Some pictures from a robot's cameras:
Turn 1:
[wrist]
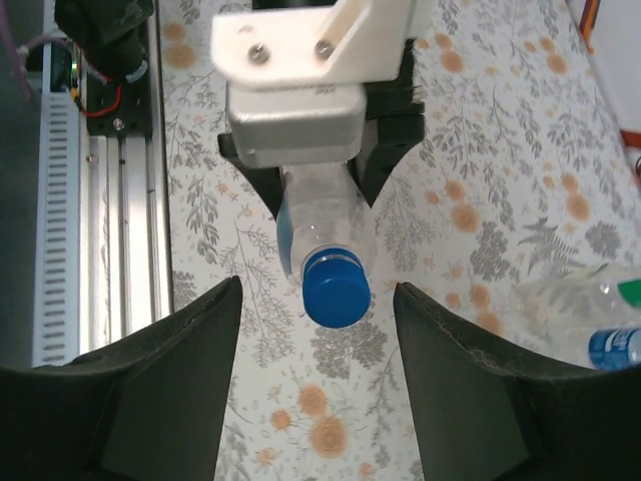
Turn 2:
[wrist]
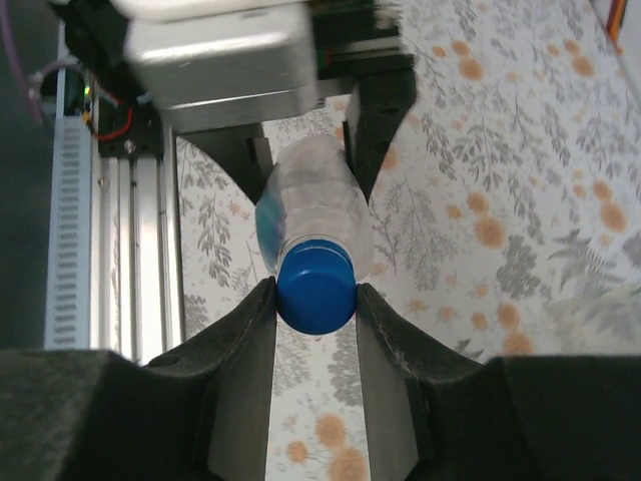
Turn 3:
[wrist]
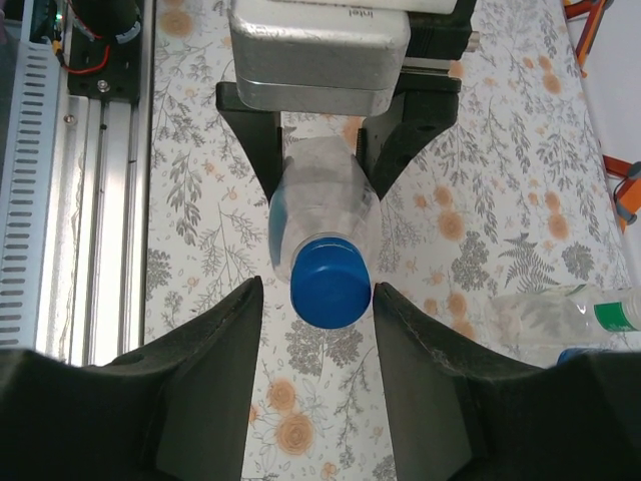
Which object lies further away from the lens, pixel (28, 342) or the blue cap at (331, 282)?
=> pixel (28, 342)
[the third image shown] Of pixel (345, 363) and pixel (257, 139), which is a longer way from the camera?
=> pixel (345, 363)
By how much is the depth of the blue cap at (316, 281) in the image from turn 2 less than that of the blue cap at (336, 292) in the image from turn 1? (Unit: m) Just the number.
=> 0.033
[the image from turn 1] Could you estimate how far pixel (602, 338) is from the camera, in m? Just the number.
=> 0.422
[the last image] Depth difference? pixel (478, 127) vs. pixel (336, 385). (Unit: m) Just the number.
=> 0.162
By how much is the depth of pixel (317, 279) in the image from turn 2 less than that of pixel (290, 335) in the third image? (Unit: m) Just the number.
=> 0.296
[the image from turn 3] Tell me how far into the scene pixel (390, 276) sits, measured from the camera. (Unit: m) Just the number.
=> 0.489
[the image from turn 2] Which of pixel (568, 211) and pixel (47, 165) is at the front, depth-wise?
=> pixel (47, 165)
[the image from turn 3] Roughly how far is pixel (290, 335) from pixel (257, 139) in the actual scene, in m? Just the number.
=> 0.301
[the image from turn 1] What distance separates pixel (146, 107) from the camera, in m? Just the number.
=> 0.477
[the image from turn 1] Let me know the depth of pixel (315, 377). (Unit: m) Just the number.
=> 0.434
